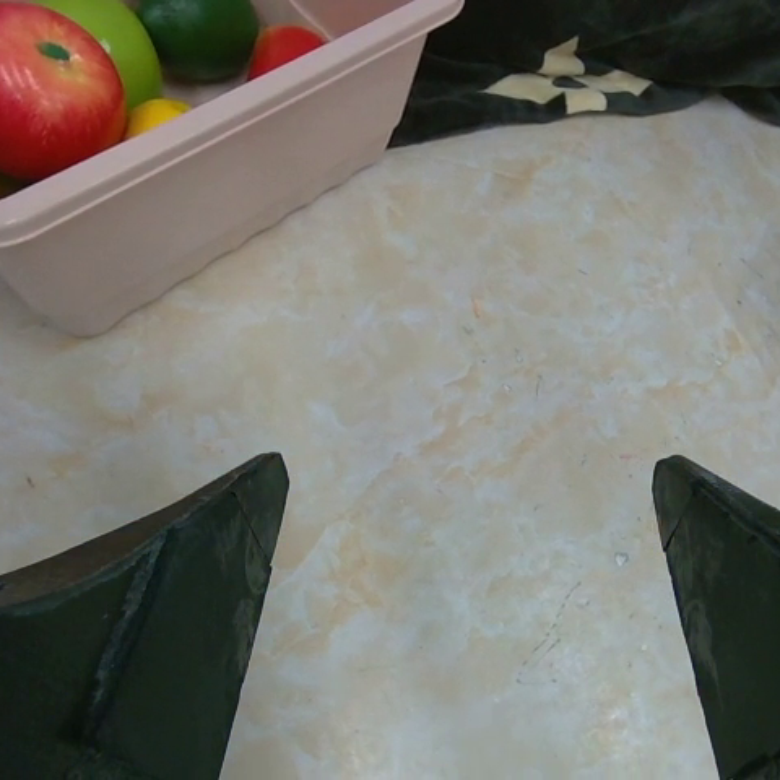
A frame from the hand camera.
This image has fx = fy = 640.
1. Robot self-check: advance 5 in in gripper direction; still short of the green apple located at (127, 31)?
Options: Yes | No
Yes
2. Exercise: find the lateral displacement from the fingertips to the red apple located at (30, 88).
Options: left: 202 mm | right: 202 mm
left: 202 mm
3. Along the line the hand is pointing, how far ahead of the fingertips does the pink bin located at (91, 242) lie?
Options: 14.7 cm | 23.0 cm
14.7 cm
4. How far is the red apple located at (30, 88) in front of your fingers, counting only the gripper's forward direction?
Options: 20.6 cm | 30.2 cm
20.6 cm
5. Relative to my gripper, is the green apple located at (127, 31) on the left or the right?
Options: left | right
left
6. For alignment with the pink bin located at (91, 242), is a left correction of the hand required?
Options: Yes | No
Yes
